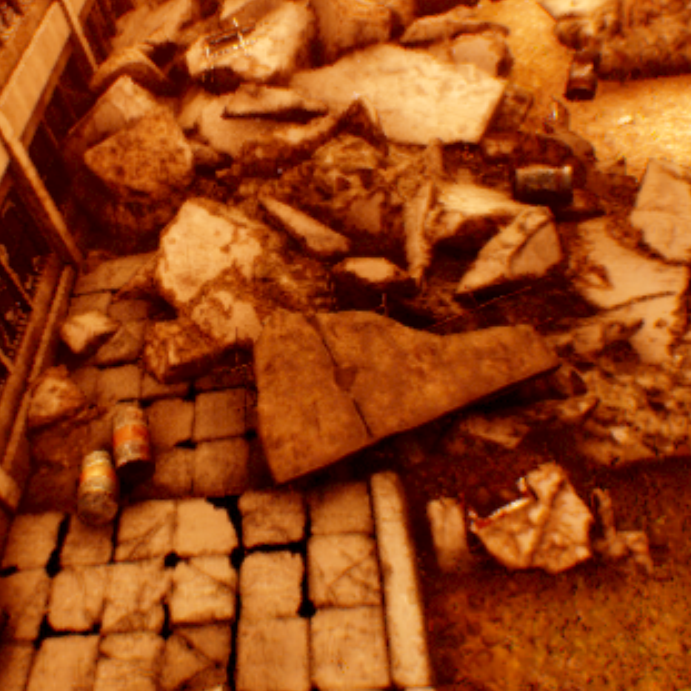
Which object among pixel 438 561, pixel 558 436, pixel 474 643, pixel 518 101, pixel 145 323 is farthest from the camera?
pixel 518 101

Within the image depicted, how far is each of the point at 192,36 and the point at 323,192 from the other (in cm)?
680

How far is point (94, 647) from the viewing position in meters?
8.23

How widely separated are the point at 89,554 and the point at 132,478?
3.66ft

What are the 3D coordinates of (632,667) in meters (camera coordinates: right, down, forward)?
(2.63, 3.03, 7.71)

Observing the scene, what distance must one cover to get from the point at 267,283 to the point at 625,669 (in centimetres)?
653

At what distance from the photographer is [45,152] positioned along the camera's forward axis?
15657 millimetres

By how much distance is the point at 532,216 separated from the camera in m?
10.3

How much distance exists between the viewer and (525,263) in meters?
10.3

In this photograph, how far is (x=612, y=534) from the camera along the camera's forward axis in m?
8.38

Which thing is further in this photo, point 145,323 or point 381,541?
point 145,323

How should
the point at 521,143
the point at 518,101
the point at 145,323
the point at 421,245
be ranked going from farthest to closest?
the point at 518,101 > the point at 521,143 > the point at 145,323 > the point at 421,245

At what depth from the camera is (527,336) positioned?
949 centimetres

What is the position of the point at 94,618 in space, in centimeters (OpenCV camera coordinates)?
(-306, 328, 847)

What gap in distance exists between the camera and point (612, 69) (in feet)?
49.2

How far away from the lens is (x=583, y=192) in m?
12.8

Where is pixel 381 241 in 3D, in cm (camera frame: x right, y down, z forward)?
(48, -165, 1119)

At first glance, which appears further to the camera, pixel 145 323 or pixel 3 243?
pixel 3 243

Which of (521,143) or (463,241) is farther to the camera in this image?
(521,143)

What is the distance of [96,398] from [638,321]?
7.88m

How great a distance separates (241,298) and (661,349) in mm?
5758

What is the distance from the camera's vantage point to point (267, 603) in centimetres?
834

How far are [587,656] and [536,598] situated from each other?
0.67 metres
